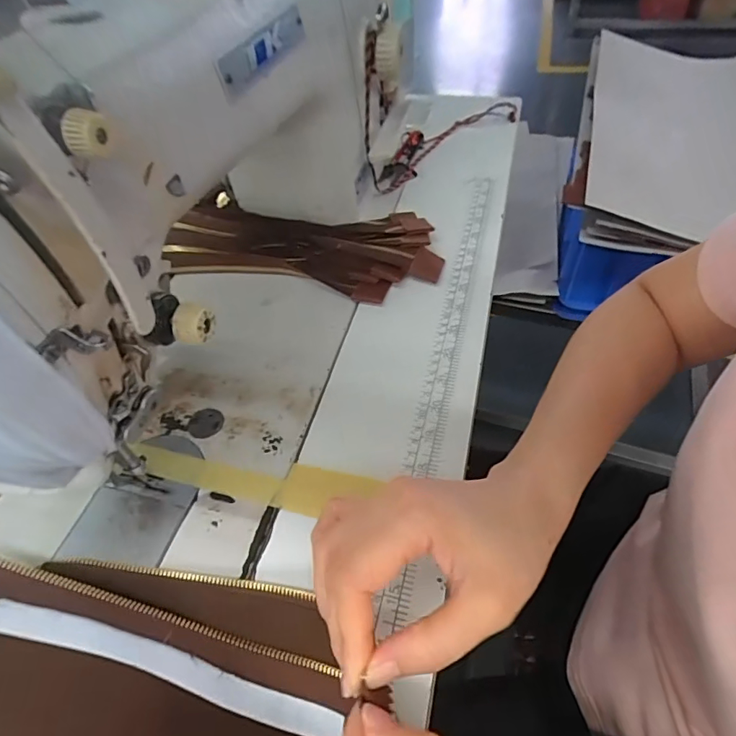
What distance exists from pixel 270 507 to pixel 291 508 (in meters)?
0.01

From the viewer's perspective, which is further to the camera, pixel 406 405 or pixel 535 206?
pixel 535 206

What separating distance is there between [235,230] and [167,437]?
201 millimetres

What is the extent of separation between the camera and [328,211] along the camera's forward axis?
17.27 inches

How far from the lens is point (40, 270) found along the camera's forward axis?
16.1 cm

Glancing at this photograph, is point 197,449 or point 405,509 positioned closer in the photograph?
point 405,509

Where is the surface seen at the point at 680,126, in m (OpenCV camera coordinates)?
(0.566, -0.438, 0.857)

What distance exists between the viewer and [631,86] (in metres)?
0.85

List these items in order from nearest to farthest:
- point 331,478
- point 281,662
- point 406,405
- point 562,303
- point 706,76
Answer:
1. point 281,662
2. point 331,478
3. point 406,405
4. point 562,303
5. point 706,76

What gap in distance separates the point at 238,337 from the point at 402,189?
0.834ft

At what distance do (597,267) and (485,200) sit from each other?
0.881 feet

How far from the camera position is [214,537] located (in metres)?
0.28

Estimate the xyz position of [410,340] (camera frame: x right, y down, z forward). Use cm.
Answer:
(3.3, -2.1, 36.8)

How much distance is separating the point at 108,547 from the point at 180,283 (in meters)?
0.24

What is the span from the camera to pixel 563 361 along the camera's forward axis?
321 mm

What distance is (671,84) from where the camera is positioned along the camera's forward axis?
84.2cm

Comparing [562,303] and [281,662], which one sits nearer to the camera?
[281,662]

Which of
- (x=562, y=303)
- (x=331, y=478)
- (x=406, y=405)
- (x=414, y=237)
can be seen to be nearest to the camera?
(x=331, y=478)

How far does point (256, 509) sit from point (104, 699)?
0.11m

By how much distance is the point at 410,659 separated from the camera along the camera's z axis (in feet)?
0.57

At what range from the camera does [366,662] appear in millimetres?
175

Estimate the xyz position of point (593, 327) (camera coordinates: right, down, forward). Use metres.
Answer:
(0.158, -0.028, 0.332)

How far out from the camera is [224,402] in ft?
1.12
